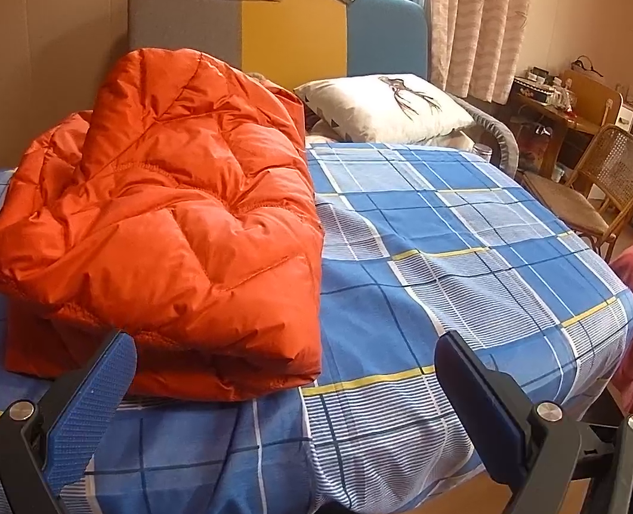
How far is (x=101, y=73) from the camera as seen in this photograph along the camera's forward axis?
1.17 metres

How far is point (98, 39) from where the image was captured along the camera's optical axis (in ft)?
3.54

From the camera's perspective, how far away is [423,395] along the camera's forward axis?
0.941ft

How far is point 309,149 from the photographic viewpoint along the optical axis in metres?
0.64

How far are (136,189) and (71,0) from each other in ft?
4.71

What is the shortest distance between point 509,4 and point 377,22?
748 mm

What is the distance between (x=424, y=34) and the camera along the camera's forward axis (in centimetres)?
123.4

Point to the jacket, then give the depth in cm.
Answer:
(167, 216), 21.5 cm

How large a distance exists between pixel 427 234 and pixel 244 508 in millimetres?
389

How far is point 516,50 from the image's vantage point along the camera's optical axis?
1397 mm

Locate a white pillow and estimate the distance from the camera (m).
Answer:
[385, 108], 0.923 m

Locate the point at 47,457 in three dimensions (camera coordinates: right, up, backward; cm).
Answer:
(-5.5, -4.4, -5.4)

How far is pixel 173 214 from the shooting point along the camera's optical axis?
21.9 centimetres

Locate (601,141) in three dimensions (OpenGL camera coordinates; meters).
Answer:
(1.174, 0.442, -1.127)

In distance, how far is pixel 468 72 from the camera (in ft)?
4.66

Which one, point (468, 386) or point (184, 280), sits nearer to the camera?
point (468, 386)

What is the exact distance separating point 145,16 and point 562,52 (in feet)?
7.49

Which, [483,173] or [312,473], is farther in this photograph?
[483,173]

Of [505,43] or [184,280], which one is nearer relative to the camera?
[184,280]
